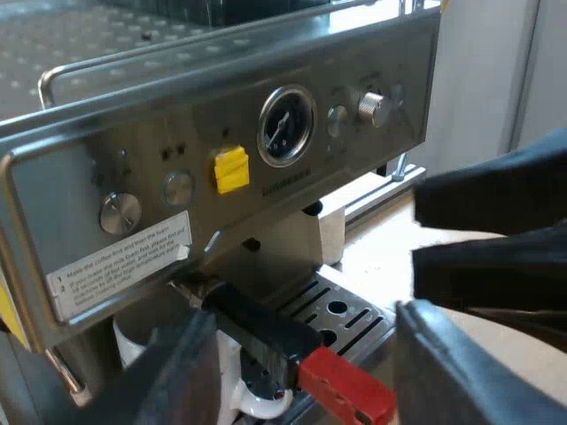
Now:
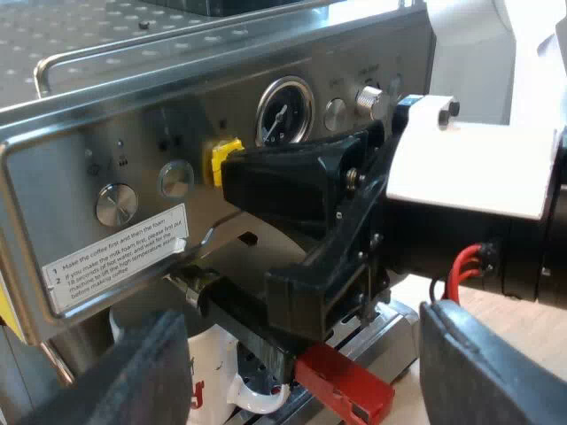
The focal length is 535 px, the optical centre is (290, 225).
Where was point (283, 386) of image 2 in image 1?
[286, 391]
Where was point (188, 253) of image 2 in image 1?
[191, 260]
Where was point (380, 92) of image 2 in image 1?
[382, 98]
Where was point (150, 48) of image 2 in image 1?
[152, 58]
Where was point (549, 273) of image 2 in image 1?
moved
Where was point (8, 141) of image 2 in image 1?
[13, 151]
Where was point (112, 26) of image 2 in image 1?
[115, 36]
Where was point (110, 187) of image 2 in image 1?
[114, 195]
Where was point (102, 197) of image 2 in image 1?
[106, 205]
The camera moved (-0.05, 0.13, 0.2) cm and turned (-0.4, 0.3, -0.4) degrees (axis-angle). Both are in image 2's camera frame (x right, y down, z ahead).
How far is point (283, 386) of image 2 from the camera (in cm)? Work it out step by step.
In image 1: (286, 391)
Lens distortion: small
Without the rotation = (286, 391) rotated by (0.4, -0.3, 0.4) degrees = (282, 387)
Disparity in x = 282 − 283 = -1 px, too small to triangulate
Depth ≈ 38.2 cm
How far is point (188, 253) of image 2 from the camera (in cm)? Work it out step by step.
In image 1: (191, 260)
Lens distortion: small
Without the rotation = (191, 260) rotated by (0.4, -0.3, 0.4) degrees = (188, 256)
Disparity in y = 256 − 253 = 3 px, too small to triangulate
Depth ≈ 27.2 cm
